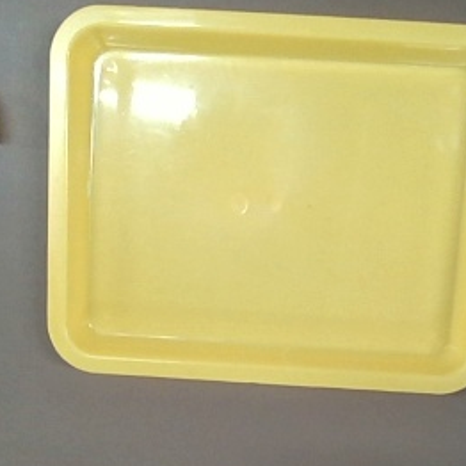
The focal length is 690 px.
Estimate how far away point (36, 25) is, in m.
0.510
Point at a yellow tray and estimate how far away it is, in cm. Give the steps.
Location: (278, 194)
Edges: (268, 381), (289, 17)
Size in pixels = sqrt((289 - 268)^2 + (381 - 17)^2) = 365 px
Physical size: about 26.3 cm
Distance from the camera = focal length * physical size / size in pixels = 690 * 26.3 / 365 = 49.7 cm
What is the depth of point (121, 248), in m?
0.535
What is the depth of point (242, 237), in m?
0.530
